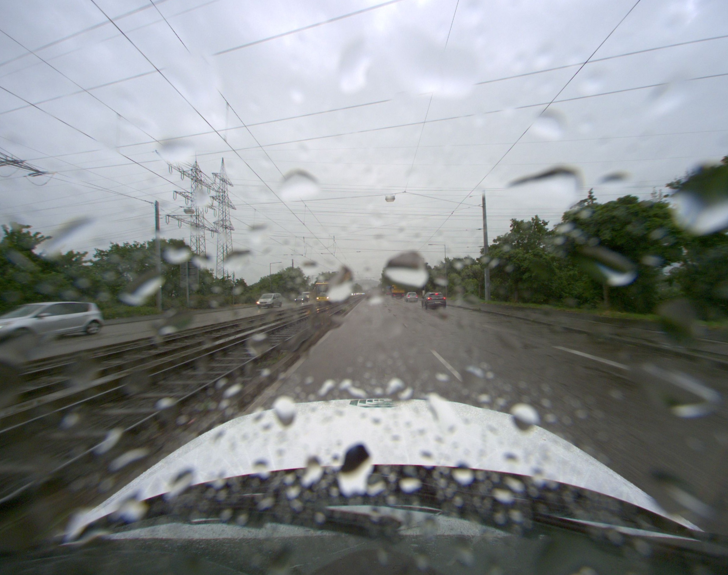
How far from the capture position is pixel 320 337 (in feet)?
32.3

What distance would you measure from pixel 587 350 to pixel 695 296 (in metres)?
15.5

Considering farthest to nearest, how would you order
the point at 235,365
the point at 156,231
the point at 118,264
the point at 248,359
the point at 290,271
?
the point at 290,271
the point at 118,264
the point at 156,231
the point at 248,359
the point at 235,365

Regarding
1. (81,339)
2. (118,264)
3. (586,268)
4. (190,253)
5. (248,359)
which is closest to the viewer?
(248,359)

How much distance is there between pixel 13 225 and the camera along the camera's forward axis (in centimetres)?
2388

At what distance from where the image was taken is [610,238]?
486 inches

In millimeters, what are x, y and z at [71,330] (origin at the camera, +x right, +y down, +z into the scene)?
(-13024, 1896, 13025)

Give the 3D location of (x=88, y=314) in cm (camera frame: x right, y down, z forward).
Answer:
(-1297, 128, 1375)

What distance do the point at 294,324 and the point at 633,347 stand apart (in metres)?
13.5

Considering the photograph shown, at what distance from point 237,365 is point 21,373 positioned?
4654 millimetres

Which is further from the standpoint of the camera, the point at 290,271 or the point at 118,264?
the point at 290,271

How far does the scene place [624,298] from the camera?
18564mm

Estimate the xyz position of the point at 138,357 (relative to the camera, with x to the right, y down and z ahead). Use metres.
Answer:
(-6.48, 2.00, 8.34)

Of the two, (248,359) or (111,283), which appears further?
(111,283)

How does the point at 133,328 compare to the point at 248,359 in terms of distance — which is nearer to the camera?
the point at 248,359

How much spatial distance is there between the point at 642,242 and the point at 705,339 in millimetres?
6232

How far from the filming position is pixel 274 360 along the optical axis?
271 inches

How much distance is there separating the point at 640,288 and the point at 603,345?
42.1ft

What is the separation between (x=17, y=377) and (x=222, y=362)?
150 inches

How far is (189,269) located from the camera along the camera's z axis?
35.1 m

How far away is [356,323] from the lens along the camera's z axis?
13.8 meters

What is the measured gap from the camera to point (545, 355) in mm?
6365

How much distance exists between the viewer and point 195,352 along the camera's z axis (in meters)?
8.07
